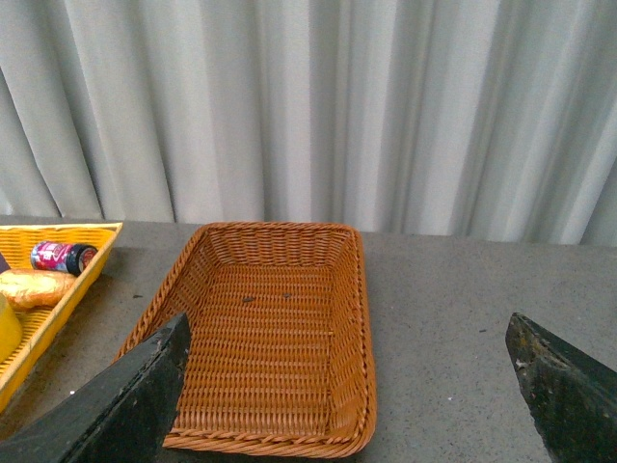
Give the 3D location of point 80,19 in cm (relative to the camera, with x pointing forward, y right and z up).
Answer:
(53.9, -32.4, 30.7)

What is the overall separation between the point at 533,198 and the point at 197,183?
23.14 inches

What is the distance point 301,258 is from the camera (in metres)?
0.593

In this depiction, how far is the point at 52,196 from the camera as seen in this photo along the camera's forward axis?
72.6 centimetres

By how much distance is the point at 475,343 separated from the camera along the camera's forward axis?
1.534 feet

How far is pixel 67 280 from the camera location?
1.687 ft

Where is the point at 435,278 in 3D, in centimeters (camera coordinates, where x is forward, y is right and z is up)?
(58.8, 19.4, -6.5)

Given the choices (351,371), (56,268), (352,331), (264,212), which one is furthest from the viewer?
(264,212)

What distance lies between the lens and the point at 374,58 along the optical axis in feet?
1.895

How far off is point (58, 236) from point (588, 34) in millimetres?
831

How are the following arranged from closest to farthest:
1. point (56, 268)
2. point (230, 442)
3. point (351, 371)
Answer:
point (230, 442), point (351, 371), point (56, 268)

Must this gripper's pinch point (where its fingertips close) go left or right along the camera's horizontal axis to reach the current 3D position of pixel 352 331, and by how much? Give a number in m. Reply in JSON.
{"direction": "right", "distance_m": 0.039}

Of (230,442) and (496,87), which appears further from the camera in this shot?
(496,87)

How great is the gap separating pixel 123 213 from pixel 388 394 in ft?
1.947

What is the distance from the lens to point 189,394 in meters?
0.391

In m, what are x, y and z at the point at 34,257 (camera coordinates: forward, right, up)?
(0.548, -0.396, -0.030)

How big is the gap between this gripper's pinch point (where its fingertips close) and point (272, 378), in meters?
0.337

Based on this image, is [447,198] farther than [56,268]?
Yes

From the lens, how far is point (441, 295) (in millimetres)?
549

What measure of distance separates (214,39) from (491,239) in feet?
1.896

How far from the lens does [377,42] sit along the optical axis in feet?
1.858

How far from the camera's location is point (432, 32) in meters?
0.572

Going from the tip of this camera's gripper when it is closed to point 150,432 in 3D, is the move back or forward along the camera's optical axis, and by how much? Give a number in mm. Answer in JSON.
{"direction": "back", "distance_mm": 18}

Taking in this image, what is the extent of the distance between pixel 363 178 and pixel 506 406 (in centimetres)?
41.2

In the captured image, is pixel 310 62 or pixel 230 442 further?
pixel 310 62

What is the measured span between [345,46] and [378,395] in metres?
0.499

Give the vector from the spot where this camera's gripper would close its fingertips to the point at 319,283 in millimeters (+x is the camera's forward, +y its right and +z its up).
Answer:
(452, 7, -45)
